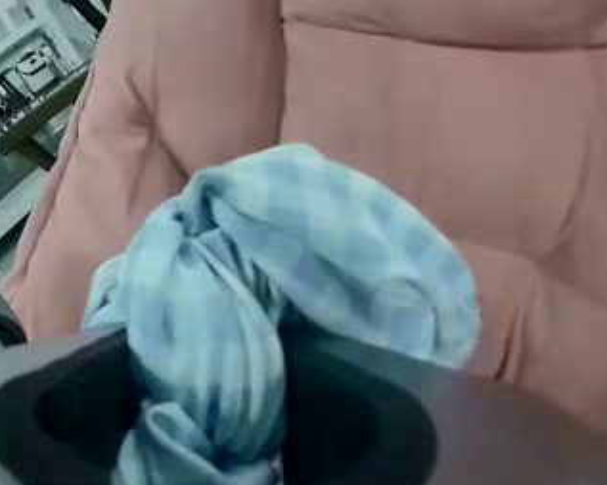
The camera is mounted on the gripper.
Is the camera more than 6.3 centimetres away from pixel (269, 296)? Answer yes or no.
Yes
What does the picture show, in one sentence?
The picture shows a blue checked cloth bunched up at a dark gripper in front of a pink padded seat or cushion.
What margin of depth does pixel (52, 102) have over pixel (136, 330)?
61.4 centimetres
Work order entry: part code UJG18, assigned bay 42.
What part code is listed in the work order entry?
The part code listed is UJG18.
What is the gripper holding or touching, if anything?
The gripper is holding a light blue checked cloth.
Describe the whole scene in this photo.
A light blue checked cloth is bunched and twisted at the dark gripper in the foreground. Behind it is a padded, pinkish seat or cushion with seams and creases. A bit of a cluttered background is visible in the upper left corner.
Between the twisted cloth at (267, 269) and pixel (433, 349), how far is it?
5.6 centimetres
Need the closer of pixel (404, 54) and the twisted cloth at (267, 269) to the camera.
The twisted cloth at (267, 269)
